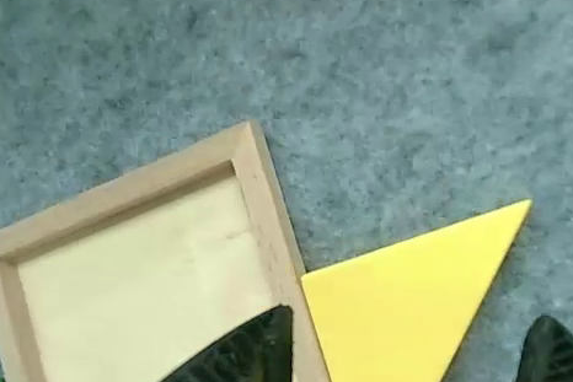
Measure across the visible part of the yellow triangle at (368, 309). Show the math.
True size: about 4.8 cm
Edges: (303, 276), (454, 354)
Apparent size = sqrt((454 - 303)^2 + (354 - 276)^2) = 170 px
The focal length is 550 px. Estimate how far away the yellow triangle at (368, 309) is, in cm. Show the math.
Depth = focal length * true size / apparent size = 550 * 4.8 / 170 = 15.5 cm
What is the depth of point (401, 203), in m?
0.163
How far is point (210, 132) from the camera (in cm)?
18.4
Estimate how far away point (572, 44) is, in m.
0.148
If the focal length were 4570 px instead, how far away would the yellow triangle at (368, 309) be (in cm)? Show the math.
Depth = focal length * true size / apparent size = 4570 * 4.8 / 170 = 129.0 cm
